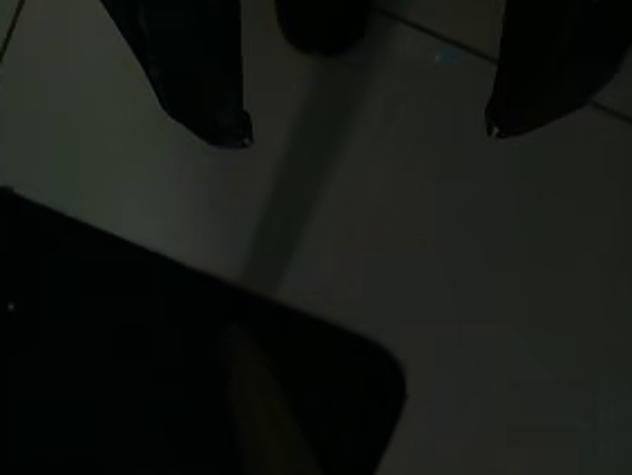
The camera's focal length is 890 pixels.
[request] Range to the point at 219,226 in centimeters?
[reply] About 65.6 centimeters.
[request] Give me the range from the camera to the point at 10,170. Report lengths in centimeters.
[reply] About 65.2 centimeters.
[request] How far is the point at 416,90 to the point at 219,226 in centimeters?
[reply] About 17.5 centimeters.
